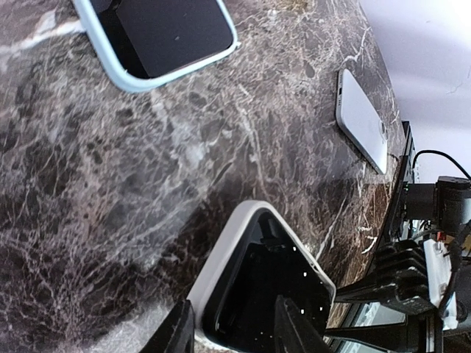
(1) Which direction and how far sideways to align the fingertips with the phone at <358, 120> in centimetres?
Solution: right 13.2 cm
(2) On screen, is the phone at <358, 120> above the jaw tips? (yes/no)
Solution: yes
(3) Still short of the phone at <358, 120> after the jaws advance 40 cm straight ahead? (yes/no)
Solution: no
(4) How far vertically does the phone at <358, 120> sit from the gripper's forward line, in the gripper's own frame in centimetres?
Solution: up 4.5 cm
